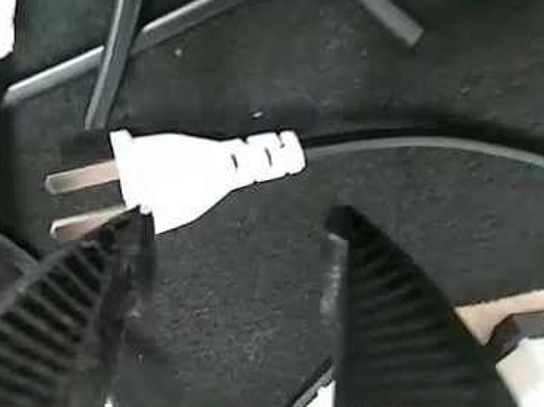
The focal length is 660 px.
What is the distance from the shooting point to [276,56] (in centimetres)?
13.2

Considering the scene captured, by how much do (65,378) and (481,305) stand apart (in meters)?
0.148

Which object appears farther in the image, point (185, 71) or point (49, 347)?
point (185, 71)

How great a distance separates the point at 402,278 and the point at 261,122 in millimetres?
49

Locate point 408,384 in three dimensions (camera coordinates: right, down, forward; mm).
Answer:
(17, 23, 91)

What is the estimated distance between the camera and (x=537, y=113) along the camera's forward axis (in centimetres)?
15.5

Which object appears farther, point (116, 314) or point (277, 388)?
point (277, 388)

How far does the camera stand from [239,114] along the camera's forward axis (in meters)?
0.141

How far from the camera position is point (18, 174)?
0.140 metres

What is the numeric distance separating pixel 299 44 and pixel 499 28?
0.040 m

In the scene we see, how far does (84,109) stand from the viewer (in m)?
0.132

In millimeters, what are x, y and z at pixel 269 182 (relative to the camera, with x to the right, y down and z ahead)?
(-1, -5, 155)

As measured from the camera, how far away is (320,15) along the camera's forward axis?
0.128 meters

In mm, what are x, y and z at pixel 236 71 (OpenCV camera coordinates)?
(-7, -27, 133)

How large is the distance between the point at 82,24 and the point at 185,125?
0.103 feet

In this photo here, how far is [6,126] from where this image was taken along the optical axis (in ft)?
0.430

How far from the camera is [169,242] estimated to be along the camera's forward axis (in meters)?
0.163

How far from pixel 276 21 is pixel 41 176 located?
0.200 feet

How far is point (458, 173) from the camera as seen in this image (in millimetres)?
164

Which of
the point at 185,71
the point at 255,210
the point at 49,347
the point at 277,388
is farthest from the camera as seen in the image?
the point at 277,388

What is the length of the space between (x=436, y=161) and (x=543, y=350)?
0.295ft

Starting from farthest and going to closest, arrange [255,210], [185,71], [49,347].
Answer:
[255,210], [185,71], [49,347]
